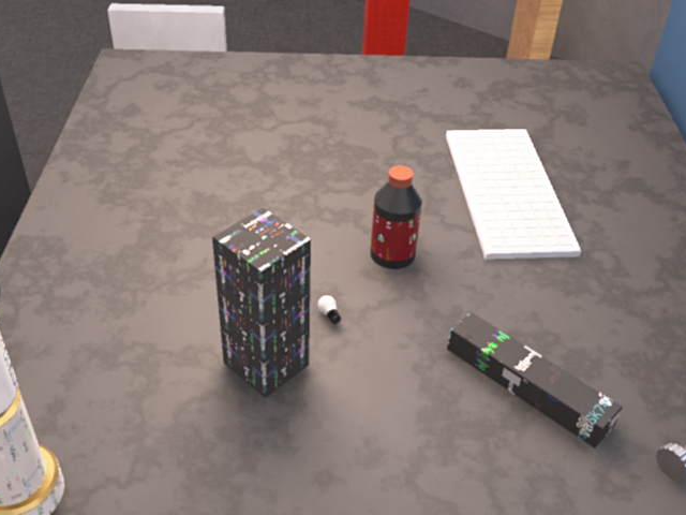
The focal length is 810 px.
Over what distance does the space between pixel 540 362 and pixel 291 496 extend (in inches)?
12.67

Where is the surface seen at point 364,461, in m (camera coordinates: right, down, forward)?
(0.023, 0.217, 0.866)

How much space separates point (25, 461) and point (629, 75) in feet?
4.078

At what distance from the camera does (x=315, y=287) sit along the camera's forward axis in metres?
1.064

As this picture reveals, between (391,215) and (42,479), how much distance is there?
1.689 ft

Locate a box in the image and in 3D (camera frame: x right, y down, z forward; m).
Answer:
(264, 299), at (-0.080, 0.043, 0.822)

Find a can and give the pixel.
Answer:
[1,455]

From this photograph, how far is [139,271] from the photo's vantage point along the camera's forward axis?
107.3 centimetres

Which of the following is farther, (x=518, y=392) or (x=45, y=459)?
(x=518, y=392)

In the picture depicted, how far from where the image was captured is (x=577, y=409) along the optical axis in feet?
2.905

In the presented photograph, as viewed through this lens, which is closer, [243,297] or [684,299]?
[243,297]

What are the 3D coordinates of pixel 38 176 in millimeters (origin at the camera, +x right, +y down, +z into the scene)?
(-967, -257, 2530)

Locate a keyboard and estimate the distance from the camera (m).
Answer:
(510,195), 1.200 m

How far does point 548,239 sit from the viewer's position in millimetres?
1128

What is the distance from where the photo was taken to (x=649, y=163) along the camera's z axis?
4.278 ft

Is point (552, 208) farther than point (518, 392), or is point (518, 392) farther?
point (552, 208)

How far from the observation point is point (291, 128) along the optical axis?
1348 millimetres

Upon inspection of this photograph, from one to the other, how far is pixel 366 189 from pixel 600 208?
0.345 meters

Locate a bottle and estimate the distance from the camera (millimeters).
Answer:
(396,220), 1040 millimeters

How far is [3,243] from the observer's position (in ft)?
6.395

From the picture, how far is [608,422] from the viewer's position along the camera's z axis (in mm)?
875
